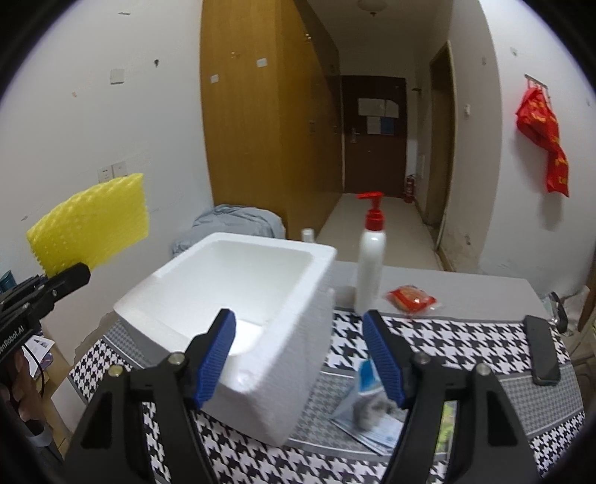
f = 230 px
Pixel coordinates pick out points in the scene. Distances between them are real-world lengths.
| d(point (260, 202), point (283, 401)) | 1.46 meters |
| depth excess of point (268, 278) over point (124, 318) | 0.13 meters |
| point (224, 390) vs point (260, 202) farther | point (260, 202) |
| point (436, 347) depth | 0.28 meters |
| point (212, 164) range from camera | 1.47 meters |
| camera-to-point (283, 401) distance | 0.15 meters |
